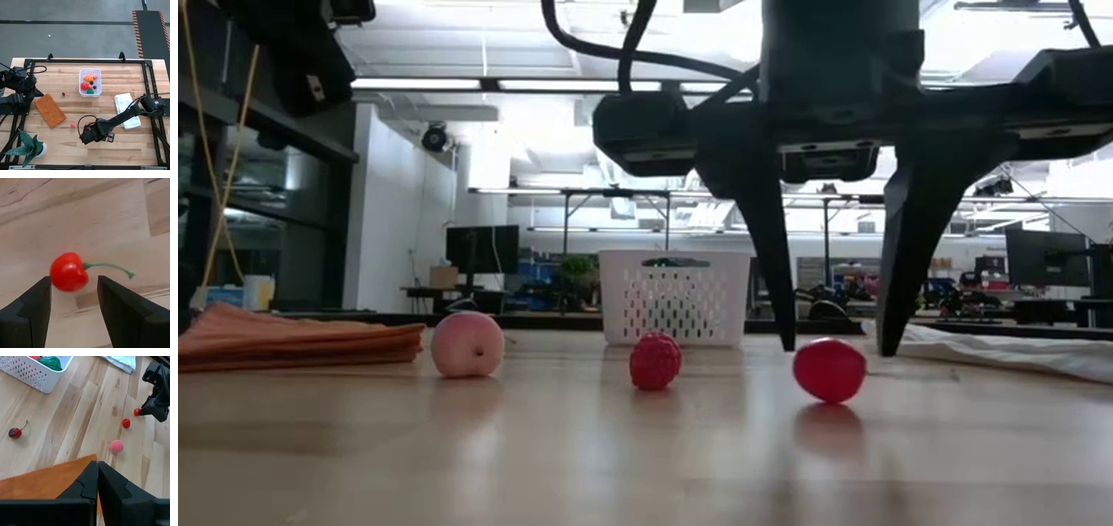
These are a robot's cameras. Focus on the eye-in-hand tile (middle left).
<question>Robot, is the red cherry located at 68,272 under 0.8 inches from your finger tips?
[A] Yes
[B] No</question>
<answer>A</answer>
